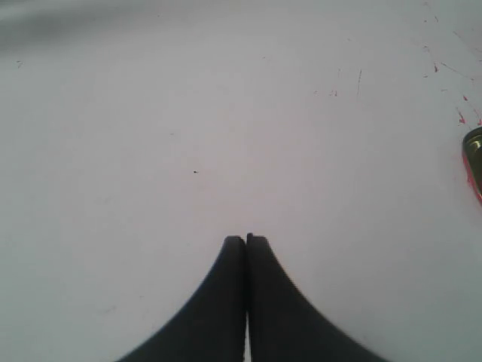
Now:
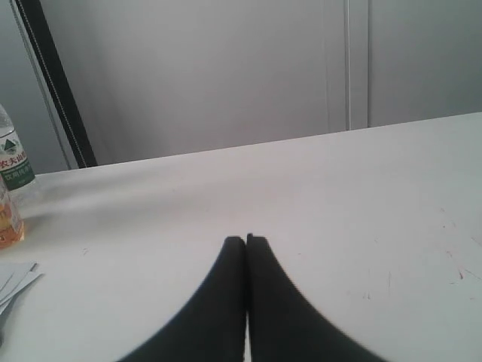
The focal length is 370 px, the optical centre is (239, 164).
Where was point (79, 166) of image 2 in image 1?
out of view
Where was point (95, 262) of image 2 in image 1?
[32, 72]
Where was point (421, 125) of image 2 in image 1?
out of view
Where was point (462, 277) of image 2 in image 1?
[436, 70]
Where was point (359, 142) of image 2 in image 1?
out of view
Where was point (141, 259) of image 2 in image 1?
[87, 67]
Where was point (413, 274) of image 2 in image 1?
[388, 70]
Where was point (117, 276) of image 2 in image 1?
[60, 86]
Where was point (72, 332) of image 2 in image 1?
[16, 141]
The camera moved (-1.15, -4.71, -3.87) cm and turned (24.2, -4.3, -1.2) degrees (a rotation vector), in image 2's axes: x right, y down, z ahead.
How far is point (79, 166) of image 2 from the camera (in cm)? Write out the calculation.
Match in image 1: out of view, so can't triangulate
Depth by eye ≈ 107.2 cm
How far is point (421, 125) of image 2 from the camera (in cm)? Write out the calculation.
Match in image 1: out of view, so can't triangulate
Depth by eye ≈ 71.3 cm
